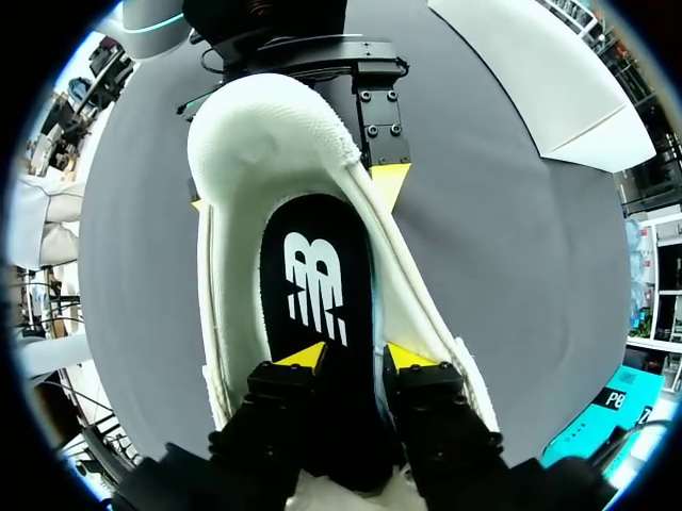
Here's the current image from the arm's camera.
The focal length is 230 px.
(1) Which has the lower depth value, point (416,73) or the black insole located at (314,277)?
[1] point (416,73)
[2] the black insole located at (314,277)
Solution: 2
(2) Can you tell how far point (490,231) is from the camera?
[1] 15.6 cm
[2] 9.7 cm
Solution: 1
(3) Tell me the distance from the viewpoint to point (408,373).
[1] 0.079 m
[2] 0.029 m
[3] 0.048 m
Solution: 1
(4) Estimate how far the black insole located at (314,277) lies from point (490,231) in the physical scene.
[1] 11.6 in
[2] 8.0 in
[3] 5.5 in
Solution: 3
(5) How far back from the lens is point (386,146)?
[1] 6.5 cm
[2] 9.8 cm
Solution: 2
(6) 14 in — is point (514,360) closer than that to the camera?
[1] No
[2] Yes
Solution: 2
